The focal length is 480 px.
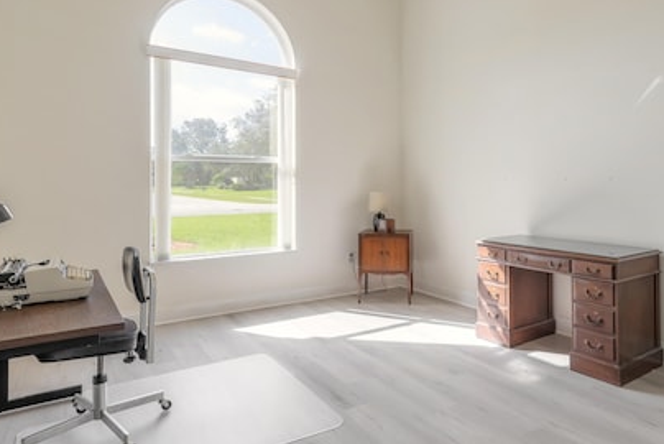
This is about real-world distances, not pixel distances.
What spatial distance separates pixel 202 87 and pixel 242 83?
0.37 metres

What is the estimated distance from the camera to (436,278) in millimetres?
4844

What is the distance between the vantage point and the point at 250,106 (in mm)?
4461

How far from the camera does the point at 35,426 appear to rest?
8.31ft

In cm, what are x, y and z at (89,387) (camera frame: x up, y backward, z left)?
(-92, -300, 136)

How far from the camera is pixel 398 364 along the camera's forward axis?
10.4ft

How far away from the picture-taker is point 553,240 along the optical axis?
11.3 ft

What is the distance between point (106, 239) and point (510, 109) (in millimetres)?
3389

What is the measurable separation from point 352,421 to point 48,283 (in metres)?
1.49

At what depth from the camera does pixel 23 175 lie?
359 cm

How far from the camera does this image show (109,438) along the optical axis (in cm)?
243

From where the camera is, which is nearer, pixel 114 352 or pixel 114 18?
pixel 114 352

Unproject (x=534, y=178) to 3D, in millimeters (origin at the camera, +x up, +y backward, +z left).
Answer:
(354, -3681, -1641)

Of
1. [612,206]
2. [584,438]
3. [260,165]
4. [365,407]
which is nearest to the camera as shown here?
[584,438]

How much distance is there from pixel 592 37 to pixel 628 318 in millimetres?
1954

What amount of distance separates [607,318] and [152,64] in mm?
3786

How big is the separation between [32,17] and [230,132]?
64.0 inches

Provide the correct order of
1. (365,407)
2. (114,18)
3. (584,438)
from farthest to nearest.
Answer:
(114,18), (365,407), (584,438)

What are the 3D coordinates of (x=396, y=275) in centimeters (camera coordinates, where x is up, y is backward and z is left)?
(-54, -505, -70)

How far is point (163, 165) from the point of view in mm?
4080

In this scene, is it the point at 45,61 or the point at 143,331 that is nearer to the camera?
the point at 143,331

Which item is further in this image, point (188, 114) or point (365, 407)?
point (188, 114)

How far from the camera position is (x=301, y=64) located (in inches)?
178
